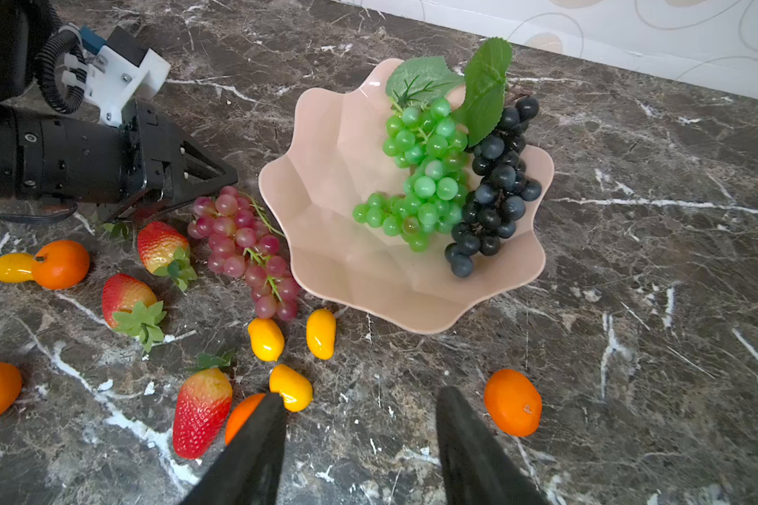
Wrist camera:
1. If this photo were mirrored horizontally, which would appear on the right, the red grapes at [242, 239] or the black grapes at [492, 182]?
The red grapes.
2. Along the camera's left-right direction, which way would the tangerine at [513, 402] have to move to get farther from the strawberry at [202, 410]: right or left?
Right.
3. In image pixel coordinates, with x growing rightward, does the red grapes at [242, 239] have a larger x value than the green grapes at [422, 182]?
No.
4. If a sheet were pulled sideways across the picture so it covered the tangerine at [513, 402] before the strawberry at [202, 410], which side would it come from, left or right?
Right.
